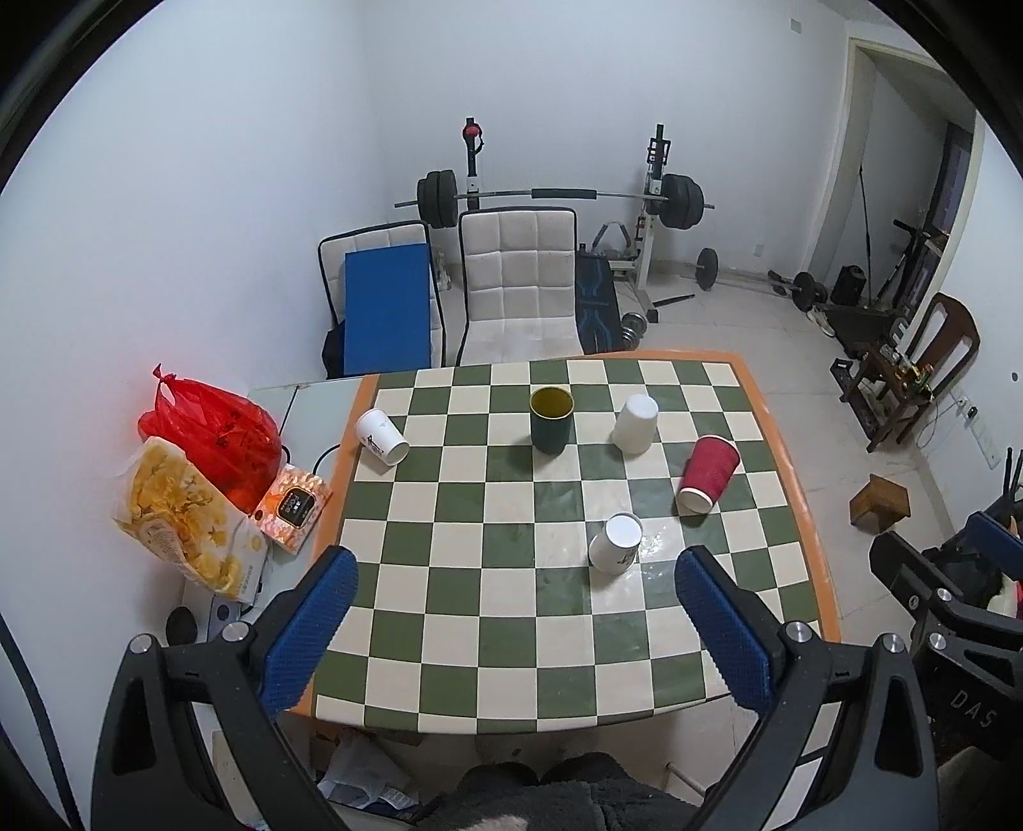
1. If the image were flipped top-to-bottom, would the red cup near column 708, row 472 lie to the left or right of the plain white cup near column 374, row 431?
right
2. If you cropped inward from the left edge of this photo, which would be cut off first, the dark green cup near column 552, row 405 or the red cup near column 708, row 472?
the dark green cup
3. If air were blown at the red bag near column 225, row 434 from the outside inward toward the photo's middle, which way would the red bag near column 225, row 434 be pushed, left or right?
right
